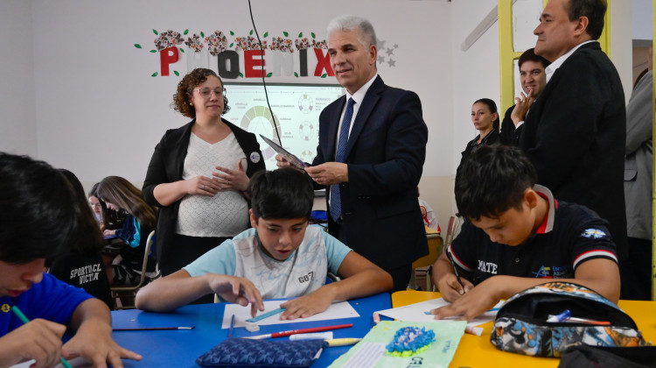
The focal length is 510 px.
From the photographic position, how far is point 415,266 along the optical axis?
328 centimetres

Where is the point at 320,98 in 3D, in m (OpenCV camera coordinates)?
(-0.08, -0.92, 5.46)

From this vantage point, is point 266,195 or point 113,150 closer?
point 266,195

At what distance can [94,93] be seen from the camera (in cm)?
530

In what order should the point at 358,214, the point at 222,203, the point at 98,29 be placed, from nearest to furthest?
the point at 358,214 → the point at 222,203 → the point at 98,29

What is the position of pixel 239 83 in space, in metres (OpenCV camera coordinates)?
(-0.94, -1.06, 5.36)

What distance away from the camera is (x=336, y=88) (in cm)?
549

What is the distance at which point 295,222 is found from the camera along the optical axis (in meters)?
1.54

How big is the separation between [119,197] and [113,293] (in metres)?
0.66

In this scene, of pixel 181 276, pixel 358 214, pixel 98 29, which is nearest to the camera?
pixel 181 276

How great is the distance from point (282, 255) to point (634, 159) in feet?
5.20

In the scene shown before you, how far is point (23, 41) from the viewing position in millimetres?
5082

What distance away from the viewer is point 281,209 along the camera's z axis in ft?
4.97

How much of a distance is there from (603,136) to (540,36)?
1.53 ft

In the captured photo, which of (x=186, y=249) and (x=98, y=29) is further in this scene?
(x=98, y=29)

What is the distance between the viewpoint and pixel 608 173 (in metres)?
1.67

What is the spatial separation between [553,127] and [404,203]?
0.57 m

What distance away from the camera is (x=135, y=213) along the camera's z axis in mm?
3449

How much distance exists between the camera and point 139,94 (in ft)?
17.5

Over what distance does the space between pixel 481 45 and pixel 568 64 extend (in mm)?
3059

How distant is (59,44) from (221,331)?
5.14m

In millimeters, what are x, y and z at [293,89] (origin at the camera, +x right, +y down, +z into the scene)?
(-370, -1008, 5418)

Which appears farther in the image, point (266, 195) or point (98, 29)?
point (98, 29)
